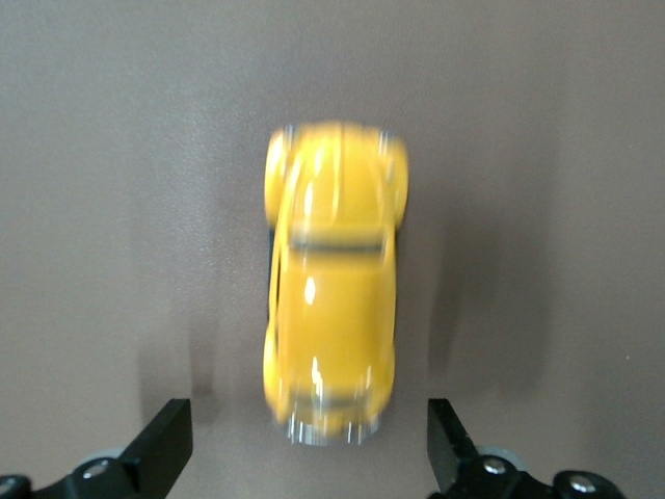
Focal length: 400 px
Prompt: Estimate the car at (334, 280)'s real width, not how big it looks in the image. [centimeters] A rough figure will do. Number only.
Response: 4

